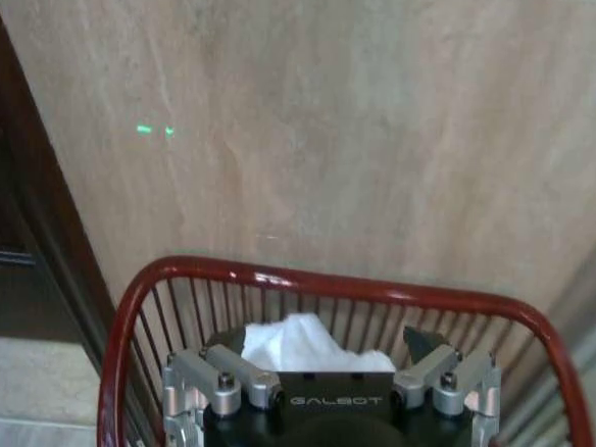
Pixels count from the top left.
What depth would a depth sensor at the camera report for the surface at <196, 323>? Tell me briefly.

Maybe 362mm.

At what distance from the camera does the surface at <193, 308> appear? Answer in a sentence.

I'd say 351mm.

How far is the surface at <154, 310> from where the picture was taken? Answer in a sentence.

It's about 343mm away.

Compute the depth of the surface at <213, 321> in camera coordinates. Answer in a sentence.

It's 363mm away.

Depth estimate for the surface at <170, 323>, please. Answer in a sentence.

That's 357mm.

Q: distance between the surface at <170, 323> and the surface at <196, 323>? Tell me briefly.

About 26mm.

